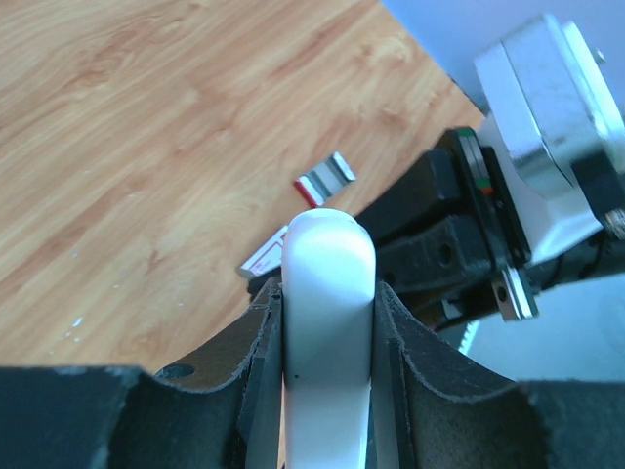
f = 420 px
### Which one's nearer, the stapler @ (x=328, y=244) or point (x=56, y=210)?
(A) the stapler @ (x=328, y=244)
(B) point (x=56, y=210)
A

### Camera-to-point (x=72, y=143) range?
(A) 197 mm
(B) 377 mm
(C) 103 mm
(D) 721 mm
B

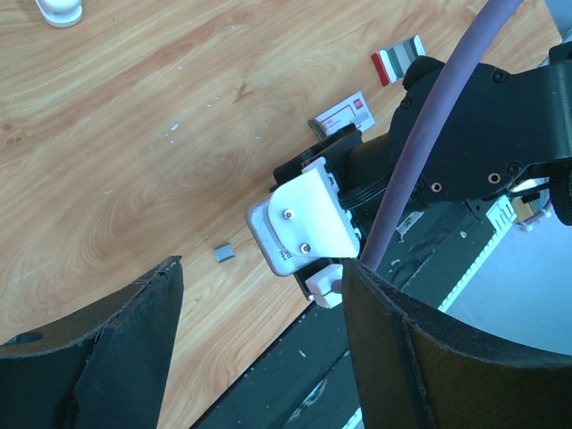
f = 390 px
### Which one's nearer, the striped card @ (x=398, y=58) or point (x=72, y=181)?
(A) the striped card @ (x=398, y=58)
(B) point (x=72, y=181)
B

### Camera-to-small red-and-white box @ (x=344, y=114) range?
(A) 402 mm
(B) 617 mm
A

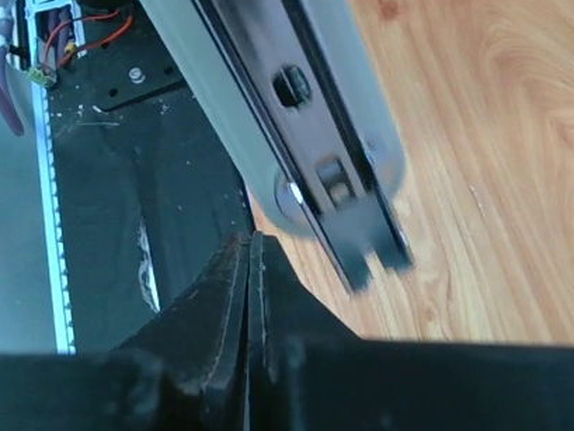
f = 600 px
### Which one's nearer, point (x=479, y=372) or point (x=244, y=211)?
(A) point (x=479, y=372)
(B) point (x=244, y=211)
A

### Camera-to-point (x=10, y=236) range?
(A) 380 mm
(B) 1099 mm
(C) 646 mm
A

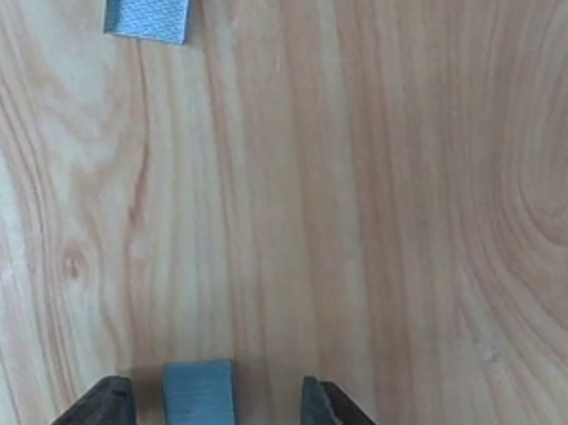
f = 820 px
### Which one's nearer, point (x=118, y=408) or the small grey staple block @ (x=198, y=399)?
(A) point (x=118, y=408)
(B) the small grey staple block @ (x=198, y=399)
A

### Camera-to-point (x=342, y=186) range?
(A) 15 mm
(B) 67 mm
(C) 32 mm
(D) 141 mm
D

